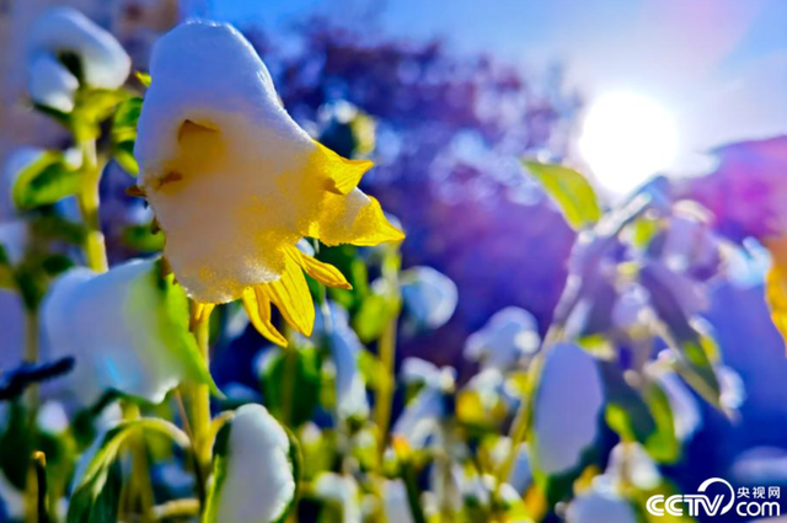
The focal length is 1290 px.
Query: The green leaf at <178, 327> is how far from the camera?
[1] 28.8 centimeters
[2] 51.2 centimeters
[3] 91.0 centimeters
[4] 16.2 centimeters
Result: 2
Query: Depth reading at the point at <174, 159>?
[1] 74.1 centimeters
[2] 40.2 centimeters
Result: 2
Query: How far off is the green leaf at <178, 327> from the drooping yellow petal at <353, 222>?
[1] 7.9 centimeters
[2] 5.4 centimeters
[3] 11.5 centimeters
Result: 3
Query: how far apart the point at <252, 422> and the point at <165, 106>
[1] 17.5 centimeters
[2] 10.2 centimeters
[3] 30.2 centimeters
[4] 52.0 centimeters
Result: 1
